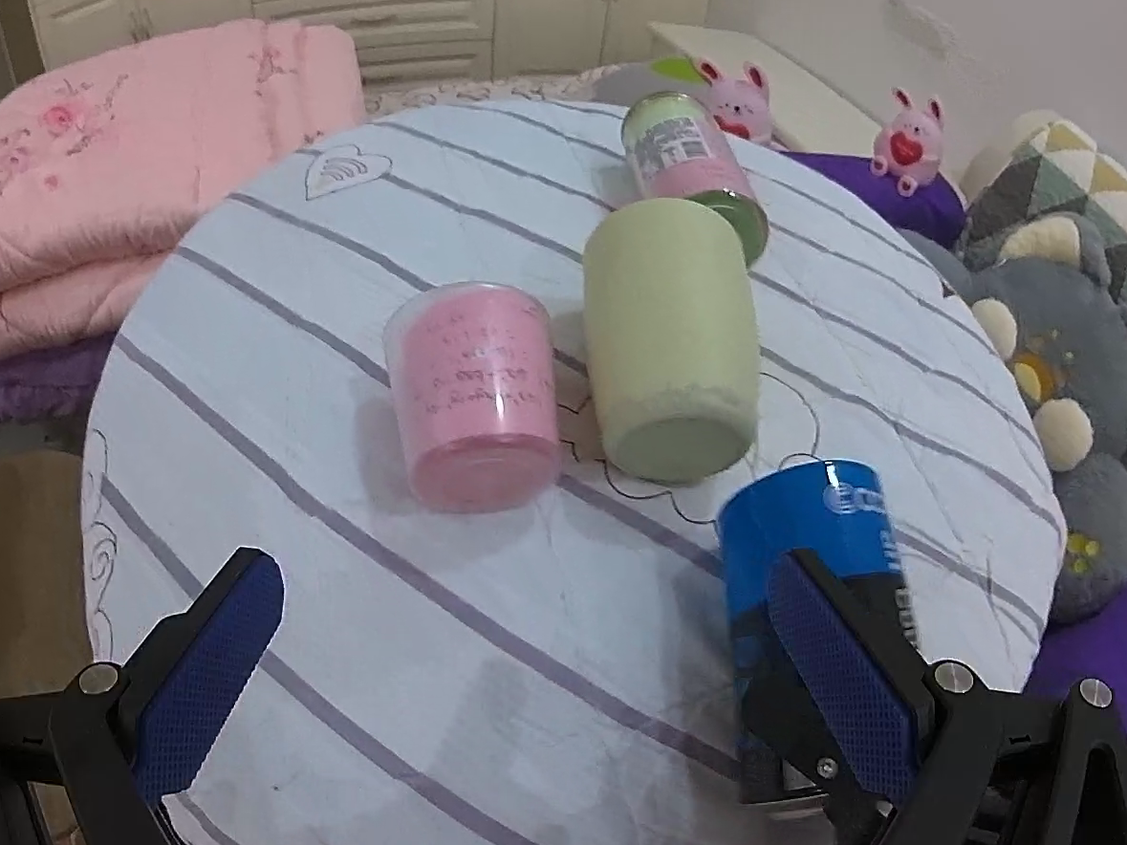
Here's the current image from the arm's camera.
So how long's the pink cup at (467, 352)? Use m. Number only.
0.087
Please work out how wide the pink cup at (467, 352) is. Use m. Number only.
0.057
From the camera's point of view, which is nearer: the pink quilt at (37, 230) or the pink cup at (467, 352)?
pink cup
